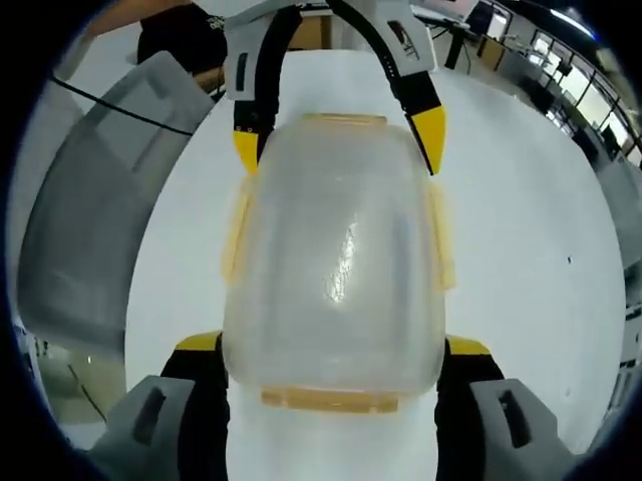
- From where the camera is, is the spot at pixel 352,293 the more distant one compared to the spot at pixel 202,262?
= no
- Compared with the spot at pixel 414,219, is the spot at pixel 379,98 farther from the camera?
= yes
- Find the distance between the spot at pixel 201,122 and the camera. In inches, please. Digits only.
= 10.5
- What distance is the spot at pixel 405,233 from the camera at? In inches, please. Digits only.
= 4.6
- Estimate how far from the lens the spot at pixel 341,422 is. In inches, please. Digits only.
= 4.9
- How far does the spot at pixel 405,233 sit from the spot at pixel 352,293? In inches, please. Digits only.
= 1.8
